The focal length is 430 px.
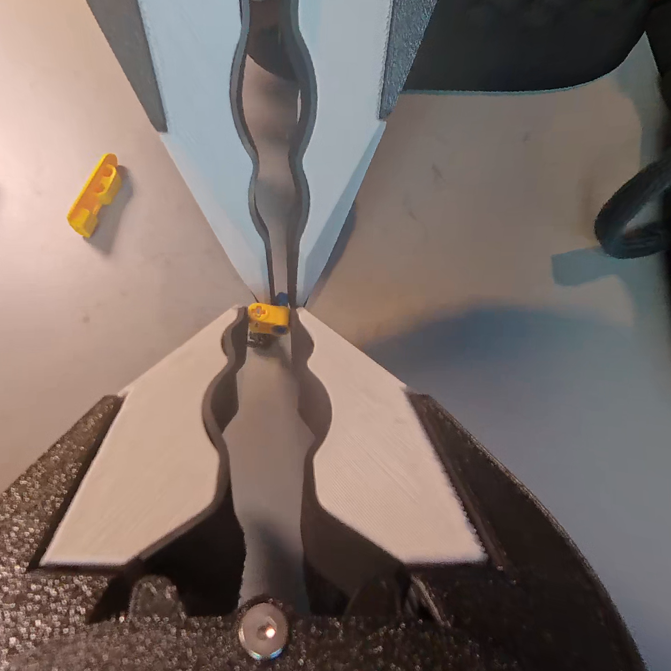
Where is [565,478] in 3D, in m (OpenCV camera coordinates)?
(0.079, 0.051, 0.162)

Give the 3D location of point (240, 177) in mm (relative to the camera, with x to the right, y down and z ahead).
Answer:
(-29, -46, 126)

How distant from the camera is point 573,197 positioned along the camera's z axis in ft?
0.647

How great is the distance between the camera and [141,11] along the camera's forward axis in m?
0.104

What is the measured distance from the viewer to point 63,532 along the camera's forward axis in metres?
0.060

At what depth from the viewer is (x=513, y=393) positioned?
0.170 meters

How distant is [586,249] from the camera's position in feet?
0.625

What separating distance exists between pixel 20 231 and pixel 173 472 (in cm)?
16.0

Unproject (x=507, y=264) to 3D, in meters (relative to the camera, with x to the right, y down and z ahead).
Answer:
(0.067, -0.027, 0.186)

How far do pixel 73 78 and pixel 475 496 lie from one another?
0.793ft

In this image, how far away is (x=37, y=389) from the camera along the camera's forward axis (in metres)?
0.152

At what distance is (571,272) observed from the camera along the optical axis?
18.7cm

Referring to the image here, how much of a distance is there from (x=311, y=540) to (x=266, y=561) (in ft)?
0.260

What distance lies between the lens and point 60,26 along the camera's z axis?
204 millimetres

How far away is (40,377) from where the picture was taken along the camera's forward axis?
0.503ft
